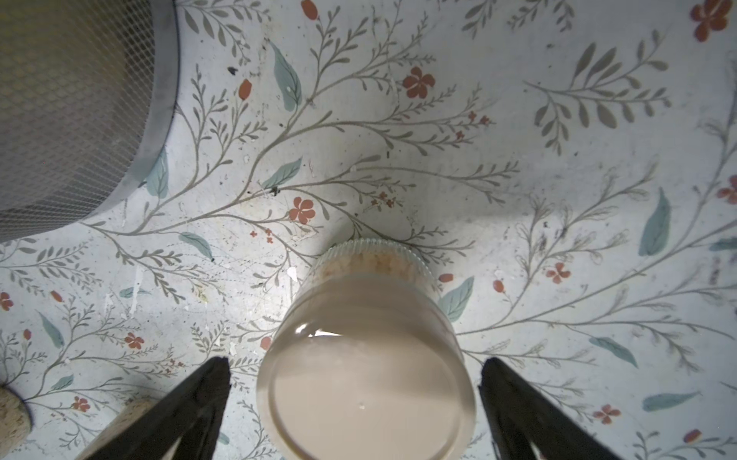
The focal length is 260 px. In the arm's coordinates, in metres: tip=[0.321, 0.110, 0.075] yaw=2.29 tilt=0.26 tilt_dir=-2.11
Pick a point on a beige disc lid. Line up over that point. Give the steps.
Beige disc lid: at (367, 390)
Going straight down, the gripper lands at: (358, 373)
Gap right in the picture ≈ 0.004 m
Gap up in the picture ≈ 0.000 m
Picture right, in the arm's axes = (cos(yaw), sin(yaw)) = (cos(2.29), sin(2.29)) = (-0.659, 0.752)
Picture up, in the arm's axes = (-sin(yaw), cos(yaw)) = (-0.752, -0.659)
Move = gap right · picture right + gap up · picture up = 0.004 · (-0.659, 0.752) + 0.000 · (-0.752, -0.659) = (-0.003, 0.003) m
New position = tip + move = (0.321, 0.110) + (-0.003, 0.003) = (0.318, 0.113) m
Length of the move = √((-0.003)² + 0.003²) = 0.004 m
Already lined up (within 0.02 m)? 0.004 < 0.02, so yes
